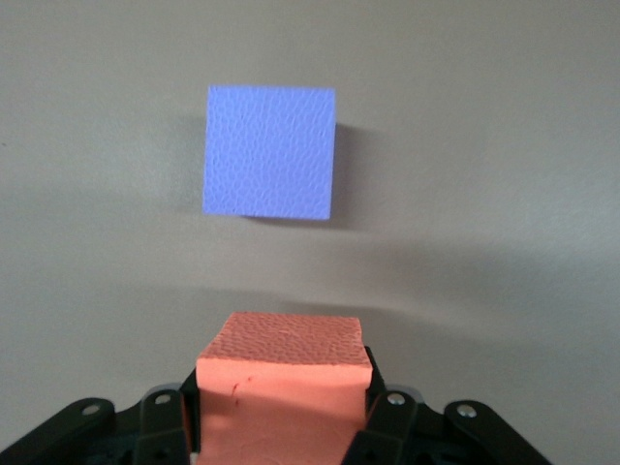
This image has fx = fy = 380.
Please state how far the block at pixel (283,378) has to travel left/right, up/down and forward/back, in directions relative to the camera, to get to the purple-blue cube at pixel (269,135).
1) 0.010 metres to the left; 0.094 metres up; 0.048 metres forward
2) 0.010 metres to the left; 0.094 metres down; 0.048 metres forward
1

With an aperture of 0.1 metres, is the gripper too narrow for the purple-blue cube at pixel (269,135)?
1) No
2) Yes
1

